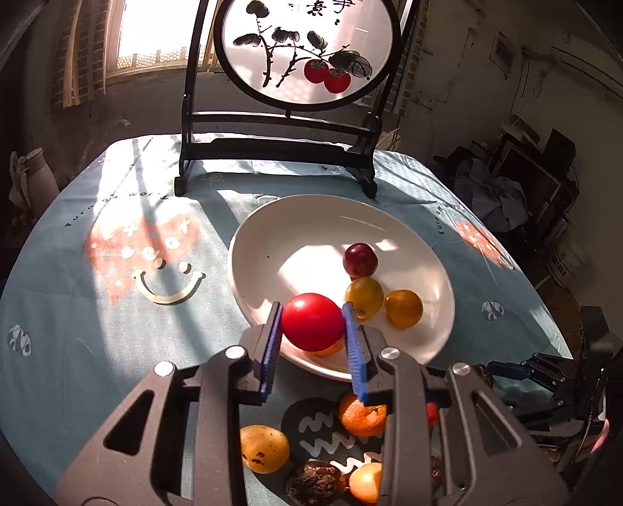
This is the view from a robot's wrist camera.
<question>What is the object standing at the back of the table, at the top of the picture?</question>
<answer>It is a round decorative screen in a dark frame, with a picture of a branch and red fruit on it.</answer>
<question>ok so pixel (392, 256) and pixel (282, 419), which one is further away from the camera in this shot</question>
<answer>Pixel (392, 256)</answer>
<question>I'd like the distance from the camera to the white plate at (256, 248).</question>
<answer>Roughly 26 centimetres</answer>
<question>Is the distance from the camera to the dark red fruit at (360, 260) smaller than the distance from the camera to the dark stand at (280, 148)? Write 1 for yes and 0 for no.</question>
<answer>1</answer>
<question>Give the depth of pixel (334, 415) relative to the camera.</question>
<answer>Roughly 16 centimetres</answer>
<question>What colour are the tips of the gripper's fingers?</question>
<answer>Blue</answer>
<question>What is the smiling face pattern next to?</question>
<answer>The smiling face pattern is on the tablecloth to the left of the plate.</answer>
